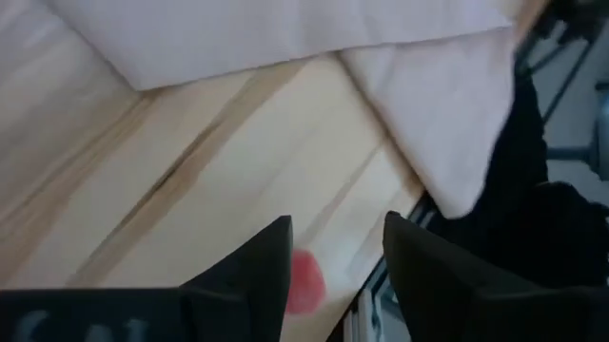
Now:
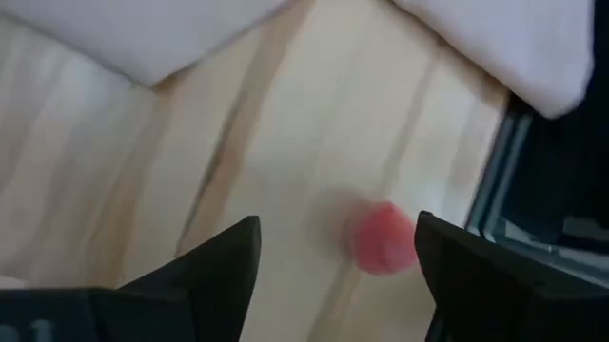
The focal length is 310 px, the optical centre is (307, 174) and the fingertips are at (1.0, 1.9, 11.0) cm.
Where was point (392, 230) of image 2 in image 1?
[305, 278]
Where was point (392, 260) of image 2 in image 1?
[299, 303]
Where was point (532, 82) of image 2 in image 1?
[443, 189]
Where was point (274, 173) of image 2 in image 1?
[220, 198]
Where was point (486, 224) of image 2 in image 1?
[378, 290]
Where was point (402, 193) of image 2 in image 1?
[321, 248]
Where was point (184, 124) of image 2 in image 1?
[154, 131]
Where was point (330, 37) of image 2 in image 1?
[305, 101]
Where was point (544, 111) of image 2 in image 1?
[446, 213]
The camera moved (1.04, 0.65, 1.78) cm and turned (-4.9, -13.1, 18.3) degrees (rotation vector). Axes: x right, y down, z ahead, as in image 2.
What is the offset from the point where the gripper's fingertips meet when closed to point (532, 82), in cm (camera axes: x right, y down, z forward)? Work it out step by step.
Match in image 1: (443, 189)
Lens distortion: small, but the parallax is too slight for a reliable depth
Estimated depth ≈ 17.2 cm
Right of the camera ≈ 12.7 cm
Down from the camera ≈ -5.2 cm
Offset = (right, down, depth) − fingertips = (12.7, -5.2, 17.2) − (1.0, 1.9, 11.0) = (11.7, -7.1, 6.2) cm
Would closing now pinch that exact spot? no
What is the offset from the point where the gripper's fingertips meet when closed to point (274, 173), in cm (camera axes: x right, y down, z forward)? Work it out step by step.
Match in image 1: (220, 198)
Lens distortion: small
Without the rotation = (220, 198) rotated by (4.9, 13.1, -18.3) degrees = (299, 185)
Parallax in x = 299 − 274 = 25 px
Pixels from centre = 299 − 307 = -8 px
Depth = (focal length × move right − pixels from centre × move ahead) / parallax = (310 × 1.04 − (-8) × 1.78) / 25 = (322.4 − (-14.24)) / 25 = 336.64 / 25 = 13.5 cm
Right of the camera = (x − centre x) × depth / focal length = (274 − 307) × 13.5 / 310 = -1.4 cm
Down from the camera = (y − centre y) × depth / focal length = (173 − 174) × 13.5 / 310 = 0.0 cm
Offset = (right, down, depth) − fingertips = (-1.4, 0.0, 13.5) − (1.0, 1.9, 11.0) = (-2.4, -1.9, 2.5) cm
Would closing now pinch that exact spot? no
